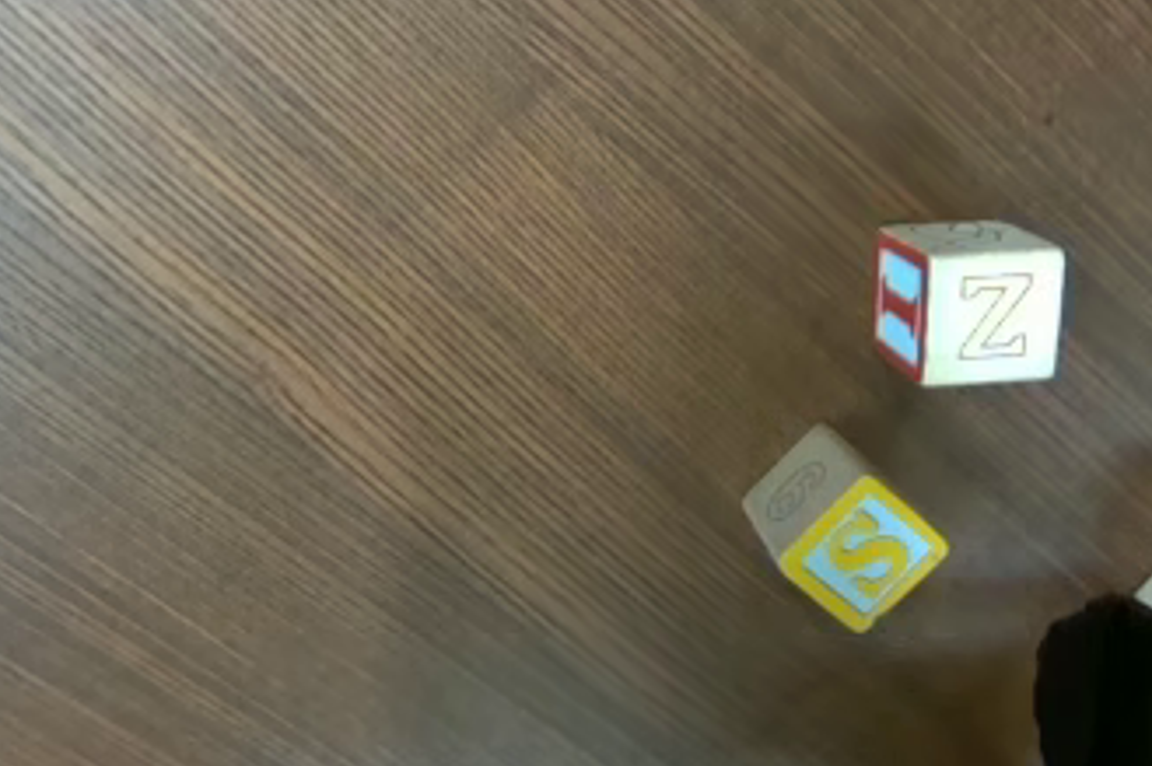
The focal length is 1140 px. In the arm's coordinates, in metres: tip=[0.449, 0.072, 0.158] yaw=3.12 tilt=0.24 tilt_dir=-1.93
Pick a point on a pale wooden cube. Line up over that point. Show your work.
Pale wooden cube: pixel (968, 306)
Where the gripper would land: (464, 238)
Gap right in the image ≈ 0.107 m
Gap up in the image ≈ -0.010 m
Image right, in the arm's axes = (cos(yaw), sin(yaw)) = (cos(3.12), sin(3.12)) = (-1.000, 0.022)
Image up, in the arm's axes = (-sin(yaw), cos(yaw)) = (-0.022, -1.000)
Move = gap right × image right + gap up × image up = 0.107 × (-1.000, 0.022) + (-0.010) × (-0.022, -1.000) = (-0.107, 0.012) m
Target = tip + move = (0.449, 0.072) + (-0.107, 0.012) = (0.342, 0.084) m
Length of the move = √((-0.107)² + 0.012²) = 0.108 m
Already lined up (within 0.02 m)? 0.108 ≥ 0.02, so no
